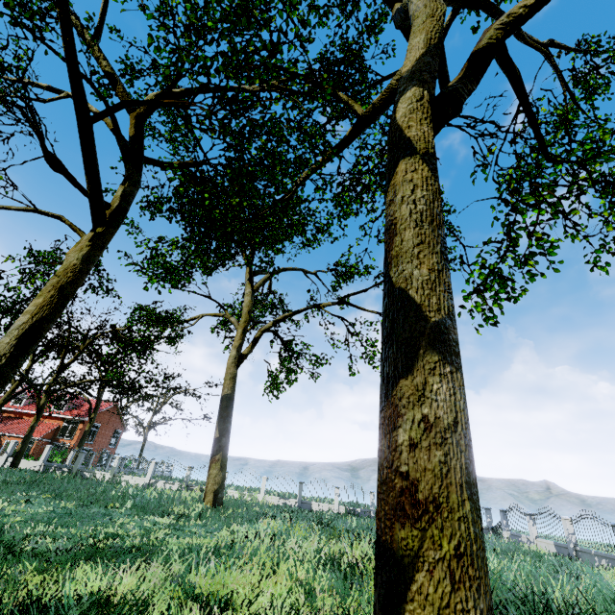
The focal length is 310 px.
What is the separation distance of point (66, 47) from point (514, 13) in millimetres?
9816

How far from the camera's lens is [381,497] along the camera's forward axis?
2947 mm

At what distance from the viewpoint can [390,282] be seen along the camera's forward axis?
3.79 metres

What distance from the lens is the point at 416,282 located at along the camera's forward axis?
3518 millimetres

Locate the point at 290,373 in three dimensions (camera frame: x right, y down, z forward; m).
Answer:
(-1.60, 6.26, 29.23)

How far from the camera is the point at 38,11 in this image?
8.46 m

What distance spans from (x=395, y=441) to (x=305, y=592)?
5472 mm

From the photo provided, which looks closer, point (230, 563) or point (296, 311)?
point (230, 563)

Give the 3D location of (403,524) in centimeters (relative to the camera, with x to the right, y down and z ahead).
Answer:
(81, 185, 262)

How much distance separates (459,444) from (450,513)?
58 centimetres

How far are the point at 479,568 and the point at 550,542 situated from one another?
24.1m

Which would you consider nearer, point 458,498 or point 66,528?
point 458,498

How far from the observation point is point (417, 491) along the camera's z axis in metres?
2.68

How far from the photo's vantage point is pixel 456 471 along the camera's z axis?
273 cm

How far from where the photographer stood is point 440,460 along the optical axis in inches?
107

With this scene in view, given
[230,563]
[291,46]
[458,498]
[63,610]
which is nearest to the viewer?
[458,498]

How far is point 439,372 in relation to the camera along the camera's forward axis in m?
3.07

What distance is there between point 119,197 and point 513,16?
1077 cm

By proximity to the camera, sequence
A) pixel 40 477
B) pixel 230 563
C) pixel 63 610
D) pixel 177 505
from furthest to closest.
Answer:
pixel 40 477
pixel 177 505
pixel 230 563
pixel 63 610

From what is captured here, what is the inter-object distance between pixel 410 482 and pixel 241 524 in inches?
559

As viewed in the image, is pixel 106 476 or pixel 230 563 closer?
pixel 230 563

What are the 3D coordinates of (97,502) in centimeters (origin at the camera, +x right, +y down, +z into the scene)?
(-1033, 957, 1512)

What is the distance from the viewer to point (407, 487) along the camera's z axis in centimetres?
272
